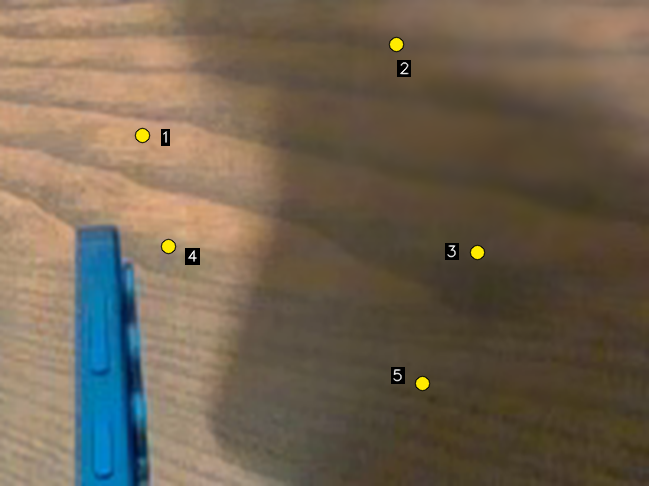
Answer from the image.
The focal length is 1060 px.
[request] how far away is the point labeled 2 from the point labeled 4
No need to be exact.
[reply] 7cm
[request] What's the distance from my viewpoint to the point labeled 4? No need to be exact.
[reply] 25cm
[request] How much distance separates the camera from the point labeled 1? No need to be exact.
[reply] 27cm
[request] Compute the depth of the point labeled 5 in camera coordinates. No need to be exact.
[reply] 21cm
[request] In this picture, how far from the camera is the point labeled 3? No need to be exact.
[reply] 20cm
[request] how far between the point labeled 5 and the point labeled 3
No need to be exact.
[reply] 3cm
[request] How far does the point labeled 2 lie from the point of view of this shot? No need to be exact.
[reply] 22cm
